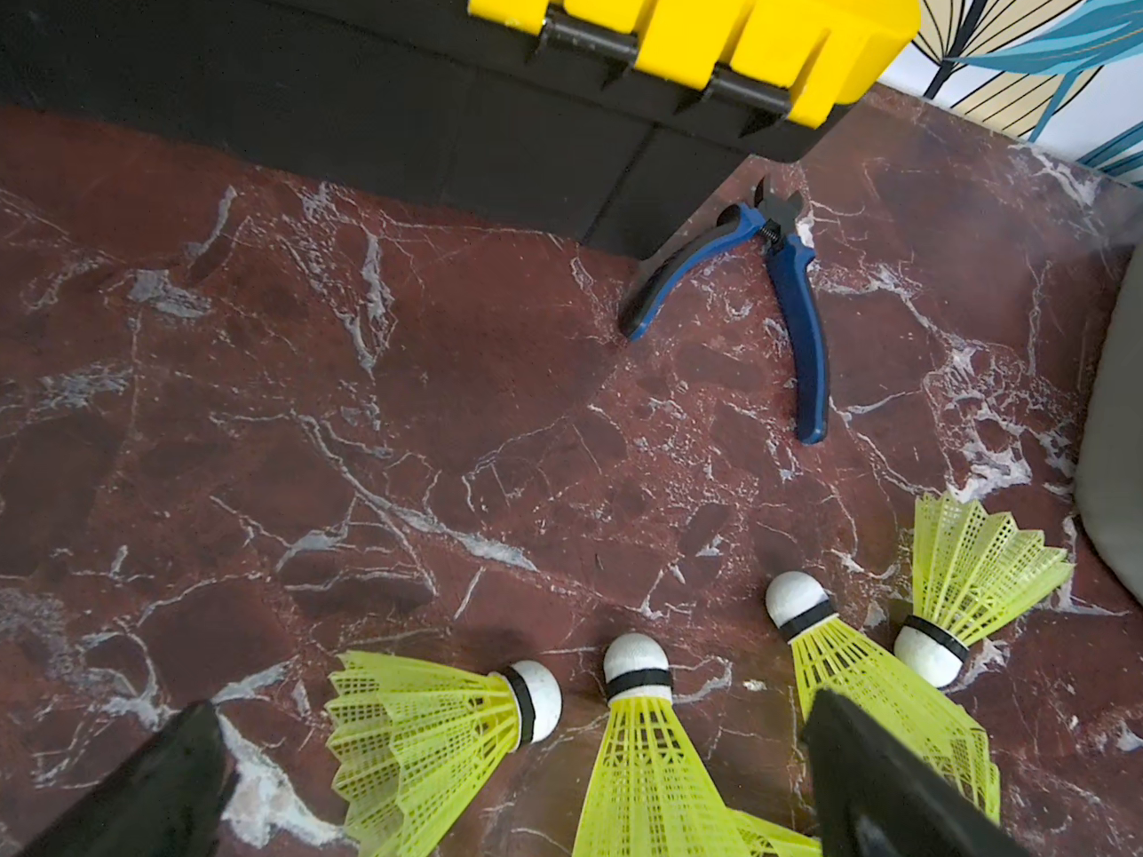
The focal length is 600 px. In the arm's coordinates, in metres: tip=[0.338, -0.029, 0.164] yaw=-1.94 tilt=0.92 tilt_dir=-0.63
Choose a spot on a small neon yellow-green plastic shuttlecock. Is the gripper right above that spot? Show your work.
Small neon yellow-green plastic shuttlecock: pixel (840, 662)
Going straight down, the gripper lands at: (411, 691)
Offset right in the picture ≈ 0.180 m
Offset up in the picture ≈ 0.008 m
Picture right, in the arm's axes = (cos(yaw), sin(yaw)) = (cos(-1.94), sin(-1.94)) = (-0.361, -0.933)
Picture up, in the arm's axes = (-sin(yaw), cos(yaw)) = (0.933, -0.361)
Move = offset right × picture right + offset up × picture up = 0.180 × (-0.361, -0.933) + 0.008 × (0.933, -0.361) = (-0.058, -0.171) m
Goal = tip + move = (0.338, -0.029) + (-0.058, -0.171) = (0.280, -0.200) m
Distance to move = √((-0.058)² + (-0.171)²) = 0.181 m
Lined up (within 0.02 m)? 0.181 ≥ 0.02, so no
